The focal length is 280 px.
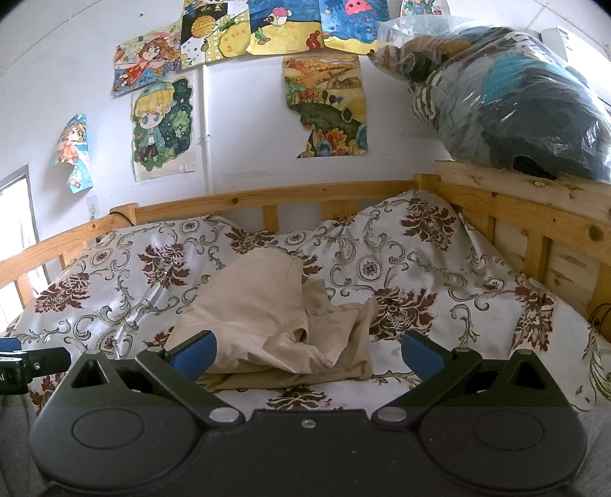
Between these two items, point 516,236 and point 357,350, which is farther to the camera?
point 516,236

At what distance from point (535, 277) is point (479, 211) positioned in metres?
0.24

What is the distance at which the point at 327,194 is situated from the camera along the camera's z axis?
0.86m

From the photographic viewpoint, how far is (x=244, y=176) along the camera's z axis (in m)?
0.89

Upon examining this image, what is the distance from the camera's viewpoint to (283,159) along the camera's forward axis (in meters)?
0.88

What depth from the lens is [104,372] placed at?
0.201 feet

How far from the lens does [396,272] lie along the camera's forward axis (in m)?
0.58

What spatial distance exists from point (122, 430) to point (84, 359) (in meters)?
0.04

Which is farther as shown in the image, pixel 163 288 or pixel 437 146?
pixel 437 146

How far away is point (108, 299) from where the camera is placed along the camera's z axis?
498 mm

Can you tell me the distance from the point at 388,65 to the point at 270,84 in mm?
387

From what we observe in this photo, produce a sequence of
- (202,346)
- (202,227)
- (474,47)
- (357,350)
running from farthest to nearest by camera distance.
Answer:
(202,227) → (474,47) → (357,350) → (202,346)

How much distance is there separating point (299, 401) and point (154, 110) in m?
1.01

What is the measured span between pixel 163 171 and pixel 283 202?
0.45 meters

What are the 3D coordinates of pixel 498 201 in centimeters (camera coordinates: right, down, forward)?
(41.5, -13.8, 51.4)

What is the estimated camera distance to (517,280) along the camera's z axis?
1.255 feet

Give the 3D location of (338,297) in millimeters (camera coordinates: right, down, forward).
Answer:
(57, 67, 568)

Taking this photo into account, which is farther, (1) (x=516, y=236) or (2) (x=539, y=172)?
(1) (x=516, y=236)

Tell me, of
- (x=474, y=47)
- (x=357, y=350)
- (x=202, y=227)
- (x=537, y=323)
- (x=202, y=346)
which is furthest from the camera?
(x=202, y=227)

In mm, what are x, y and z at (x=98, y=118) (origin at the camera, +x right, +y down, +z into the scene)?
(-828, -572, 768)

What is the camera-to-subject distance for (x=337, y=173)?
2.946 ft

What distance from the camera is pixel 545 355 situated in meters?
0.22

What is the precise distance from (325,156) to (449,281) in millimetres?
576
